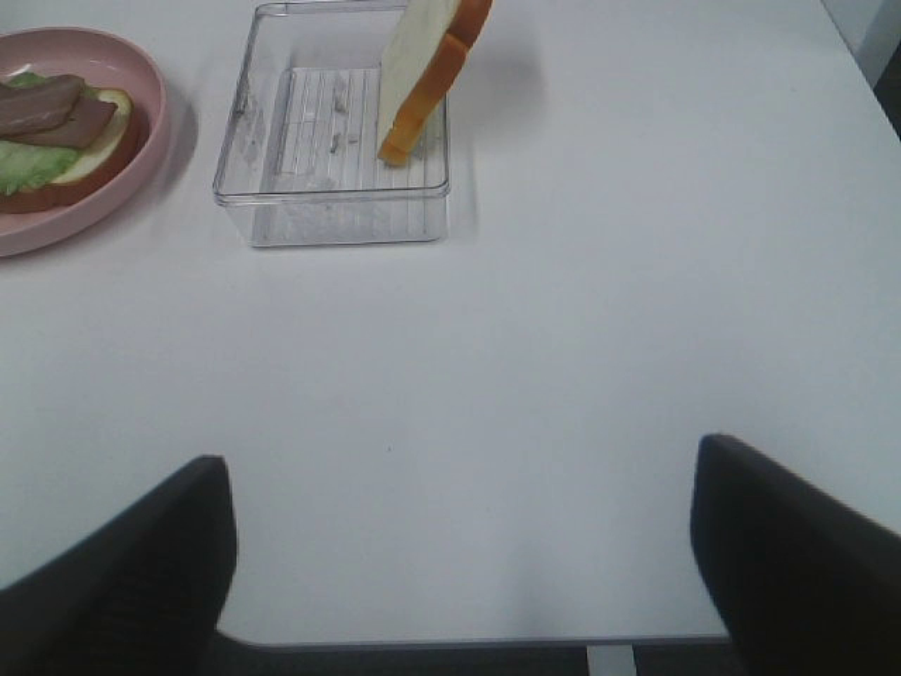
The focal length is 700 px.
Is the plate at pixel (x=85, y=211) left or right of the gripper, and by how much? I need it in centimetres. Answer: Should be 21.1 centimetres to the left.
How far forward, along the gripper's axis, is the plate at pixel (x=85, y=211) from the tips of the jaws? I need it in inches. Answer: Close to 12.6 inches.
